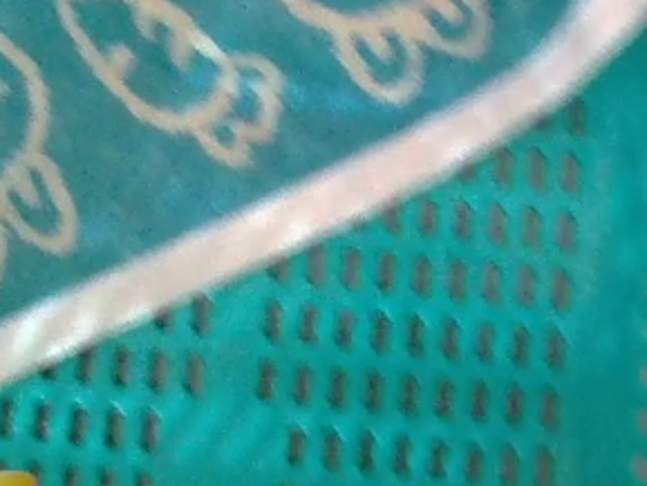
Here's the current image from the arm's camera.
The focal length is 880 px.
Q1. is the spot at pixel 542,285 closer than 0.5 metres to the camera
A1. Yes.

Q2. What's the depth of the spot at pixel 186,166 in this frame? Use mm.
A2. 227 millimetres.

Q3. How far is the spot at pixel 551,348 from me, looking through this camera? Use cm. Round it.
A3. 22 centimetres.

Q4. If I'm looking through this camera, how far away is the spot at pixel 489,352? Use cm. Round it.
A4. 23 centimetres.

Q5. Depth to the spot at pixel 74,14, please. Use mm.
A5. 224 millimetres.

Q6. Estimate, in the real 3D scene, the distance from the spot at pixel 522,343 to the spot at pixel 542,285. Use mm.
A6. 16 millimetres.

